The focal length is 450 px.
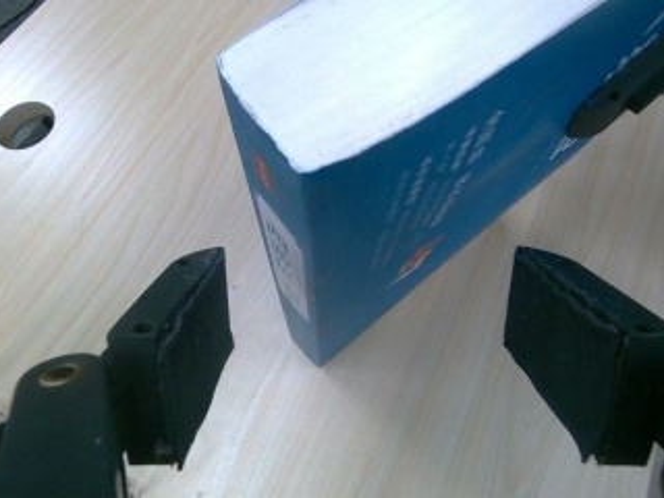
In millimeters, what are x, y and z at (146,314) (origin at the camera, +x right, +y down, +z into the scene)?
(-30, 11, 72)

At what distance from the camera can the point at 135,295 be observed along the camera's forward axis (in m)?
0.315

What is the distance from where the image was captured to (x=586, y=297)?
0.077 meters

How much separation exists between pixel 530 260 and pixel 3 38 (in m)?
1.704

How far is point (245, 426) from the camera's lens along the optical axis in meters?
0.280

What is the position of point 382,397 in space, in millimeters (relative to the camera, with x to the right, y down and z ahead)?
(32, 95, 288)

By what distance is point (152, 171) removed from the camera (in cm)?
35.6

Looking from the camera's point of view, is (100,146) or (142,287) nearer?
(142,287)

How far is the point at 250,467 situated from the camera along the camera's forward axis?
0.887ft

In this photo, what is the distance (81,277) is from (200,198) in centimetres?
10.2

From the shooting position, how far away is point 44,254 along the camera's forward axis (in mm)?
328

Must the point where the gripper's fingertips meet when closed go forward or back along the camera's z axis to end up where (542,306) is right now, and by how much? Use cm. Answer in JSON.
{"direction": "back", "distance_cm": 2.6}

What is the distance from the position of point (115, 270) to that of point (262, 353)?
0.412 feet

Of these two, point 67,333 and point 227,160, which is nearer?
point 67,333

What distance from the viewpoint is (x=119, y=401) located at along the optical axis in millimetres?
68

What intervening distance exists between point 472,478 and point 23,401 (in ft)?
0.890

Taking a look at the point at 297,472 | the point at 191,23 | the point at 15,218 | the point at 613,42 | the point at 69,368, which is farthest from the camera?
the point at 191,23

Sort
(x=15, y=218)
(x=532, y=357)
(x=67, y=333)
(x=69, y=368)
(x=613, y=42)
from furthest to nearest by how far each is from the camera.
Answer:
1. (x=15, y=218)
2. (x=67, y=333)
3. (x=613, y=42)
4. (x=532, y=357)
5. (x=69, y=368)

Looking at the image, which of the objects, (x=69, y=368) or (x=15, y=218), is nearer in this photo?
(x=69, y=368)

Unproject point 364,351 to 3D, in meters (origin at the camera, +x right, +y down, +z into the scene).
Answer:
(0.021, 0.068, 0.299)

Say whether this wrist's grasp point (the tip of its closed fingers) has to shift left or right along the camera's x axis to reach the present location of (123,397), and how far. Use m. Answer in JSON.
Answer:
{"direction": "left", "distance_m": 0.040}

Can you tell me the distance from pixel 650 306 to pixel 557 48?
11.02 inches

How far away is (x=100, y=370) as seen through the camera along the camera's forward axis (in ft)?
0.217

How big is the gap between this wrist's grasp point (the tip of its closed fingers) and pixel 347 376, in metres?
0.194

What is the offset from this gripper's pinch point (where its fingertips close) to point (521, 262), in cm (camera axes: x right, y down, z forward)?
(3.2, -0.5, -1.8)

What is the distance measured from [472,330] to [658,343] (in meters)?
0.249

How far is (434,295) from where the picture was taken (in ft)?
1.035
